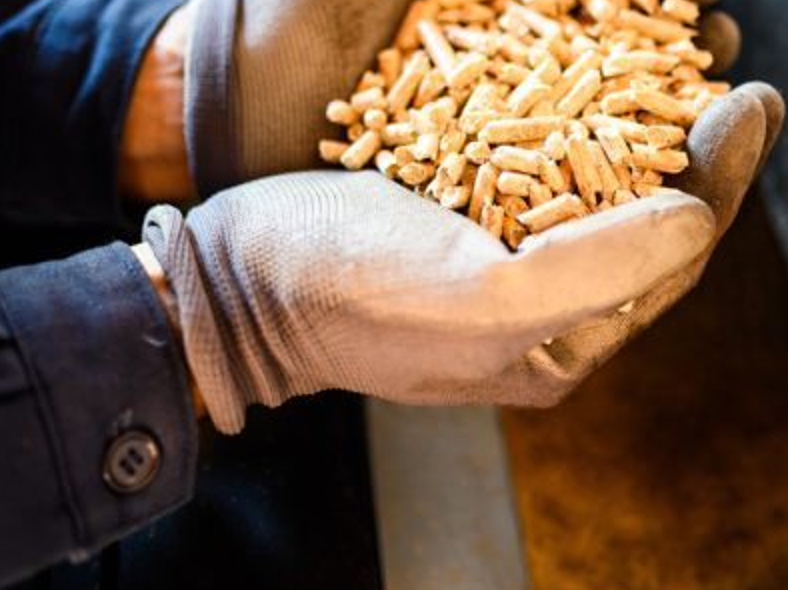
Input: How far is the sleeve cuff at (105, 389) located from the pile of wood pellets at (533, 87)? No need to be exact.
Output: Around 7in.
Input: how long is the glove cuff at (197, 319)
No need to be exact.
Output: Probably 3in.
